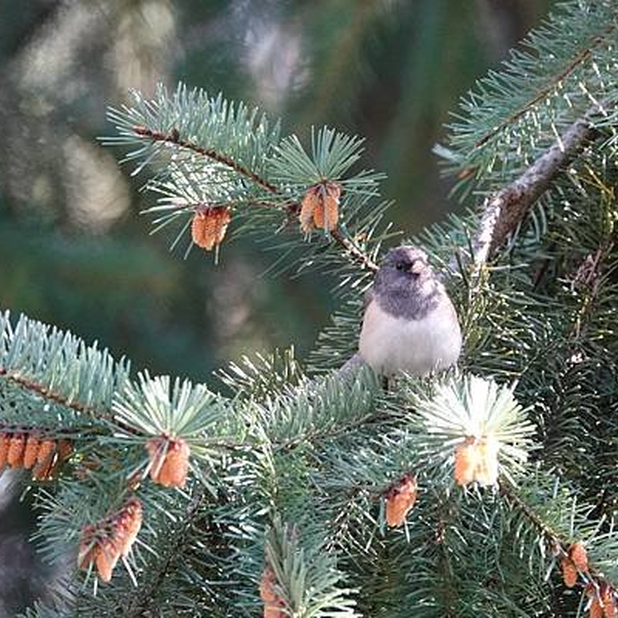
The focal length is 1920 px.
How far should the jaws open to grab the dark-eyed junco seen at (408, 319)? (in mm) I'd estimate 67 mm.
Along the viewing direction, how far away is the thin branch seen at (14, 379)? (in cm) It's 106.7 cm away.
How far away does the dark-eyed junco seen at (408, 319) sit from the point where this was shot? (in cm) I'd say 142.1 cm.
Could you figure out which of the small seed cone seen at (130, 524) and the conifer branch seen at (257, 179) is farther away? Farther: the conifer branch
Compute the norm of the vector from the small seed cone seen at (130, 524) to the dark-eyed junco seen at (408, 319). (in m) About 0.415 m apart.
